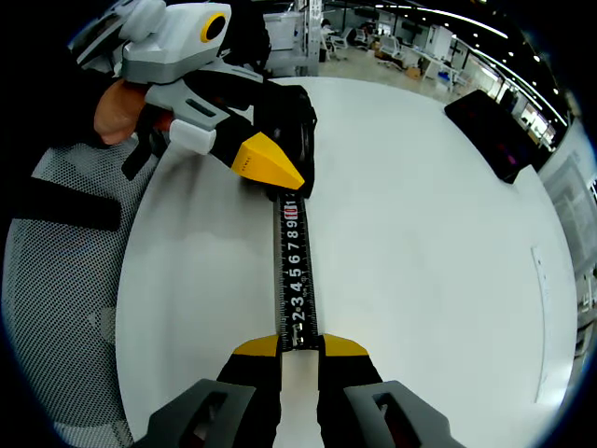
<question>Calculate the distance from the surface at (x=322, y=289) to the blade at (x=295, y=270).
(A) 21.7 cm
(B) 6.5 cm
(C) 3.6 cm
(D) 11.9 cm</question>
<answer>C</answer>
<question>depth of the blade at (x=295, y=270)
(A) 12.2 cm
(B) 7.8 cm</question>
<answer>A</answer>
<question>Is the surface at (x=170, y=266) at less than 30 cm from the camera?
(A) Yes
(B) No</question>
<answer>A</answer>
<question>I want to know how far the surface at (x=322, y=289) is from the camera.
(A) 6.9 cm
(B) 3.3 cm
(C) 30.4 cm
(D) 14.5 cm</question>
<answer>D</answer>
<question>Could you estimate how far the surface at (x=353, y=119) is from the camera?
(A) 12.9 cm
(B) 24.4 cm
(C) 46.3 cm</question>
<answer>B</answer>
<question>Find the depth of the surface at (x=147, y=287).
(A) 7.4 cm
(B) 3.9 cm
(C) 14.1 cm
(D) 26.9 cm</question>
<answer>C</answer>
<question>the surface at (x=293, y=245) further than 5.7 cm from cam
(A) No
(B) Yes</question>
<answer>B</answer>
<question>Camera-to-surface at (x=452, y=210) range?
(A) 17.7 cm
(B) 28.6 cm</question>
<answer>A</answer>
